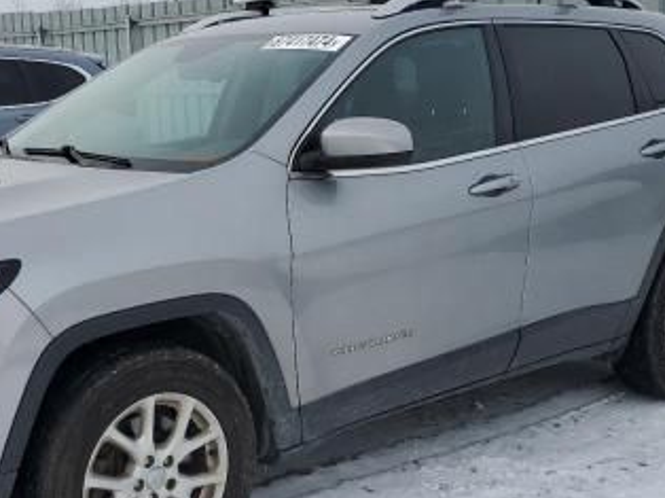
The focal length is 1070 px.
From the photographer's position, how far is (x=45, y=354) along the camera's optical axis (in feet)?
9.37

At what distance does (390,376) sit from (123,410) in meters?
1.11

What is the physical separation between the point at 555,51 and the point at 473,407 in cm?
164

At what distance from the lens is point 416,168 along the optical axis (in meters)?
3.88

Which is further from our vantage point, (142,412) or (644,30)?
(644,30)

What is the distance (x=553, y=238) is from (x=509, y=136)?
0.44 metres

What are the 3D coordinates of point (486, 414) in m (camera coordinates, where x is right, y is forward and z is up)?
(0.70, 4.99, -0.76)

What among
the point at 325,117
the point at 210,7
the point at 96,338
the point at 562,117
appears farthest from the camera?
the point at 210,7

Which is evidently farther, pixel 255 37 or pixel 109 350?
pixel 255 37

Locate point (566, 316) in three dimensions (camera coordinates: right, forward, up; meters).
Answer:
(0.95, 4.49, -0.28)

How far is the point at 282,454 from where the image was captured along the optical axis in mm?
3563

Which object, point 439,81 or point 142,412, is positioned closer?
point 142,412

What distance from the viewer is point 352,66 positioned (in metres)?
3.79

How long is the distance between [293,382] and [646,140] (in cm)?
219

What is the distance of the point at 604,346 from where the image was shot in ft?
15.7

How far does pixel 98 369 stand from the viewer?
2.99 meters

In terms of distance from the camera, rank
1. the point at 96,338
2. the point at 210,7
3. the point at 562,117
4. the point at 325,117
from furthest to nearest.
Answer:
the point at 210,7 > the point at 562,117 > the point at 325,117 > the point at 96,338

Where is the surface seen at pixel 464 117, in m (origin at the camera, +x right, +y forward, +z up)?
(0.49, 4.16, 0.49)

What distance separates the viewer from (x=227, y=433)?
3.26 meters

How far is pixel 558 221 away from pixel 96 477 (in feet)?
7.20

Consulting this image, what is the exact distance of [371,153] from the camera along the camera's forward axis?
136 inches

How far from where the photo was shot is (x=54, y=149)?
3861 mm

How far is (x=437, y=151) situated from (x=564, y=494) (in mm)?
1361
